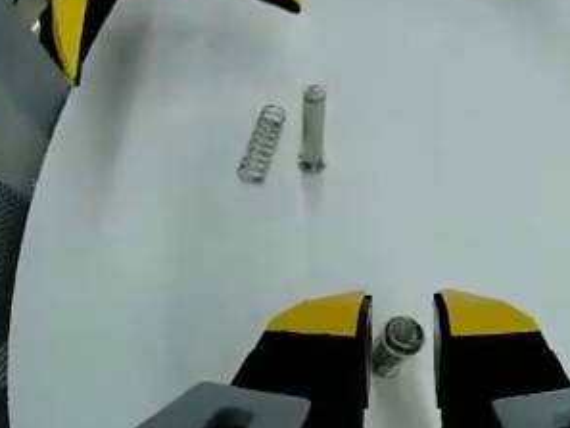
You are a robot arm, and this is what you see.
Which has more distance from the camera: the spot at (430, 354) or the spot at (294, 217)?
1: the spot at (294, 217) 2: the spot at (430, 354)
1: the spot at (294, 217)
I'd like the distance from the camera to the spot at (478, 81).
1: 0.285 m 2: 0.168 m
1: 0.285 m
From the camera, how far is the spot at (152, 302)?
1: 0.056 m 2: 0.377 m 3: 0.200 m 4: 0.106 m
3: 0.200 m
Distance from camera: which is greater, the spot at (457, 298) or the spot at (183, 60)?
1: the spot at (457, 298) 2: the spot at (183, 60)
2: the spot at (183, 60)
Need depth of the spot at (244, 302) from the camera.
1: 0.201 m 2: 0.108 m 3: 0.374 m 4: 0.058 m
1: 0.201 m
